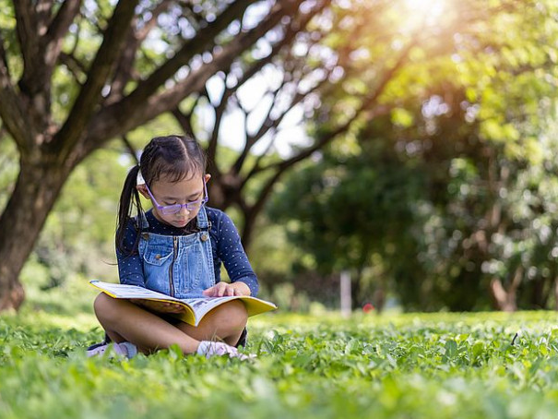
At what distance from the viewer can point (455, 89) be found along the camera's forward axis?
17694 millimetres

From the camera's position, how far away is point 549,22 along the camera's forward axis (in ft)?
33.3

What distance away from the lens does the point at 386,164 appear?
2023 centimetres

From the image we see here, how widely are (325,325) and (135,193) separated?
4869 millimetres

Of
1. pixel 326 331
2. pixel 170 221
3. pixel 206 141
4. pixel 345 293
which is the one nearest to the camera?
pixel 170 221

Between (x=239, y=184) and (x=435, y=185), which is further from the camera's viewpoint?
(x=435, y=185)

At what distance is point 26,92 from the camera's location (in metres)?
8.15

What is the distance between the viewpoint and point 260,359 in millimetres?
2869

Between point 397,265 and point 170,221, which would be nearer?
point 170,221

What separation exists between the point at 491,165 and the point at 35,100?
12659 millimetres

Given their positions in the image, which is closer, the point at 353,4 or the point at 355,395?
the point at 355,395

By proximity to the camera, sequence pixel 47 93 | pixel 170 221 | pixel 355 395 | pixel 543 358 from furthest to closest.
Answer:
1. pixel 47 93
2. pixel 170 221
3. pixel 543 358
4. pixel 355 395

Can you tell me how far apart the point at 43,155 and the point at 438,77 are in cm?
790

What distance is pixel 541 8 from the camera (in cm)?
1018

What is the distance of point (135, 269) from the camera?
3886 millimetres

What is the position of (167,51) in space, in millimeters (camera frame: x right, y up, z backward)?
(-2037, 2887, -13943)

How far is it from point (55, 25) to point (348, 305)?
117 ft

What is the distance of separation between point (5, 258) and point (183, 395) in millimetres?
7158

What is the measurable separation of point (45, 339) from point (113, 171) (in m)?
22.2

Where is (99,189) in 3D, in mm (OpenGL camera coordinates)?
(-5883, 649, -24963)

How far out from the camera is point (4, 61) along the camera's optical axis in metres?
7.53

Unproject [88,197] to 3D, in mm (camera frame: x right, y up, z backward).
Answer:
(-5749, 375, -22980)

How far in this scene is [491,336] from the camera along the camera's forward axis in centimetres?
475
